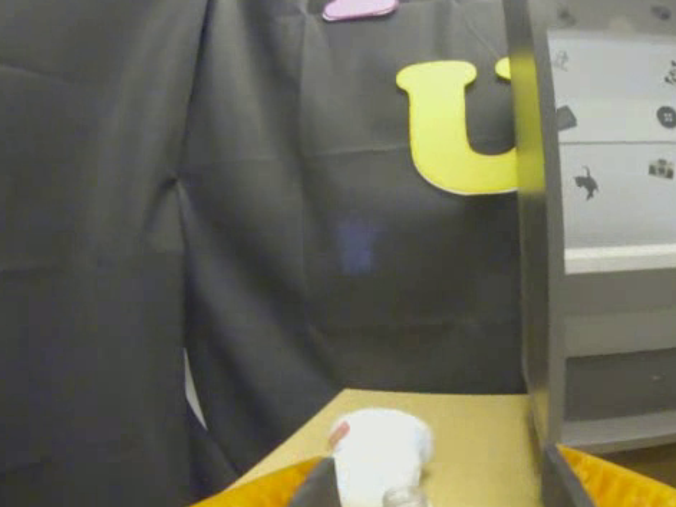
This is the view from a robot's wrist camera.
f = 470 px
How much more distant from the viewpoint is the spot at pixel column 372, row 69 than the dark cabinet at column 658, row 150? -> 13.7 inches
Estimate the distance between the camera and the spot at pixel column 412, row 6. -> 35.4 inches
what depth is the spot at pixel column 339, row 411 at -> 33.4 inches
Find out if the spot at pixel column 379, row 142 is farther than 84 inches from the camera -> no
Determine the distance from the spot at pixel column 372, row 379 to the dark cabinet at column 658, row 150. -> 29.8 inches
Estimate how far from the lens the spot at pixel column 599, row 310 is. -> 24.2 inches
Find the distance between the spot at pixel column 372, row 379 and the camera. -> 37.4 inches
